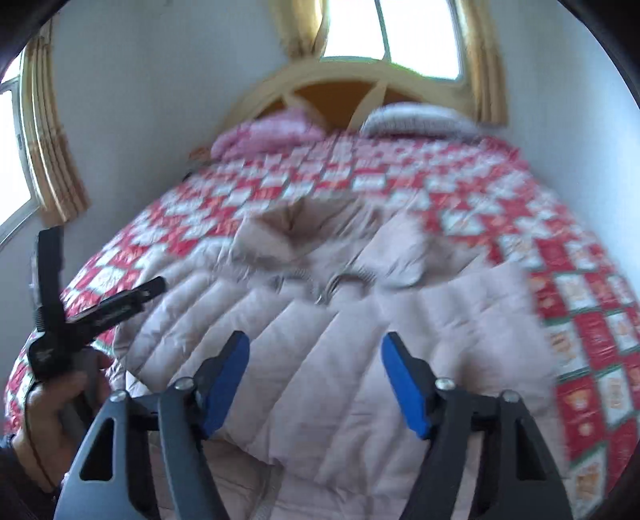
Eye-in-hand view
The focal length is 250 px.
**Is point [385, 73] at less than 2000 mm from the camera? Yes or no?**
Yes.

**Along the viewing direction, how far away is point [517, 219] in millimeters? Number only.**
342

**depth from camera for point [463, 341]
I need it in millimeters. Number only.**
161

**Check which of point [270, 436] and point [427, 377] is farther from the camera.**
point [270, 436]

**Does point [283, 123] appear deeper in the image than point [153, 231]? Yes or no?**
Yes.

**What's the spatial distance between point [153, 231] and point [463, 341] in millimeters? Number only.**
652

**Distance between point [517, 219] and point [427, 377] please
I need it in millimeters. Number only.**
468

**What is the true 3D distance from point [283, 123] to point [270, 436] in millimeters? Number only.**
1185

